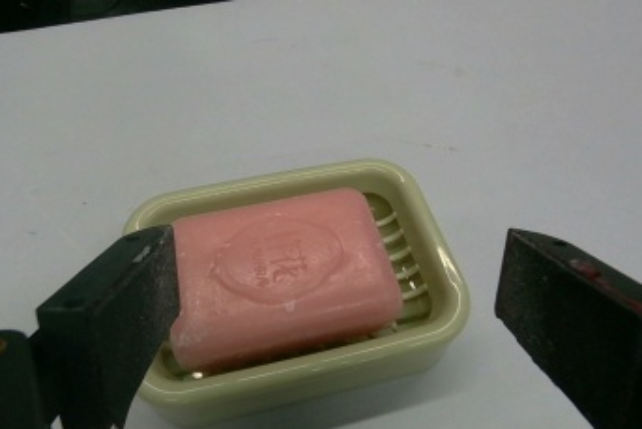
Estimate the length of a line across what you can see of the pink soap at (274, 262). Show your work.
Physical size ≈ 5.3 cm
Edge pixels: (262, 203), (292, 352)
Apparent size = √((292 − 262)² + (352 − 203)²) = 152 px
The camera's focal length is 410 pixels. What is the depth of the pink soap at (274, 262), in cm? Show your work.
Distance from the camera = focal length × physical size / apparent size = 410 × 5.3 / 152 = 14.3 cm
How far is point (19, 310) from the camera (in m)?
0.17
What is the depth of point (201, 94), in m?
0.25
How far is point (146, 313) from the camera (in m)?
0.08
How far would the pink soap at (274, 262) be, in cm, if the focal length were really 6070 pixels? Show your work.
Distance from the camera = focal length × physical size / apparent size = 6070 × 5.3 / 152 = 211.7 cm
